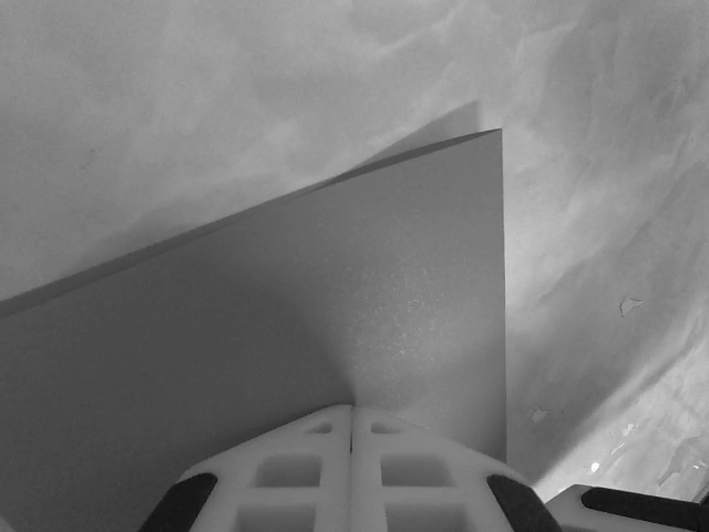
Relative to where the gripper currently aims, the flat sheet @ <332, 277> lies 0.3 centimetres left and 3.6 centimetres up.
